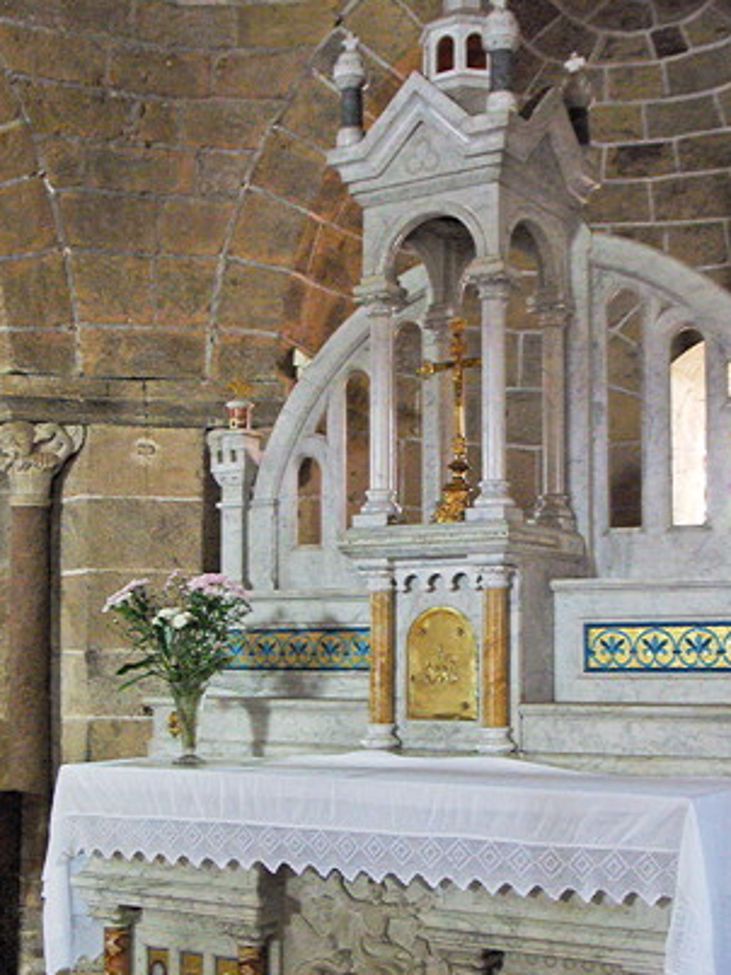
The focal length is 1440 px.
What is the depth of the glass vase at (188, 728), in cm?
525.4
